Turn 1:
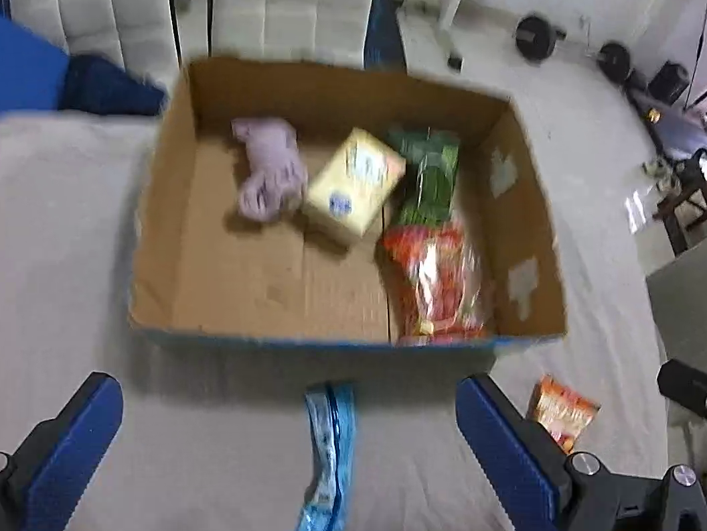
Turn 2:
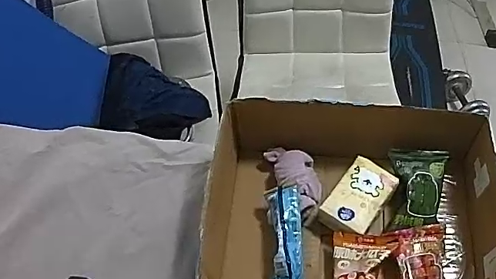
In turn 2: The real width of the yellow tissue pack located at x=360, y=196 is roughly 8 centimeters.
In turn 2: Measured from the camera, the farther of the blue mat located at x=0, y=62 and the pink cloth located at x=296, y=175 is the blue mat.
